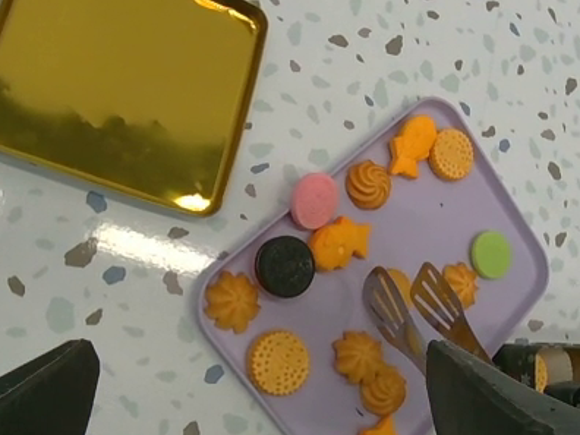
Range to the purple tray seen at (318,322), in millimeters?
about 442 millimeters
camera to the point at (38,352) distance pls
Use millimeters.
about 358 millimeters
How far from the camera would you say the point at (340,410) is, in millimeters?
about 437 millimeters
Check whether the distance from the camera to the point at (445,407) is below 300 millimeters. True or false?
true
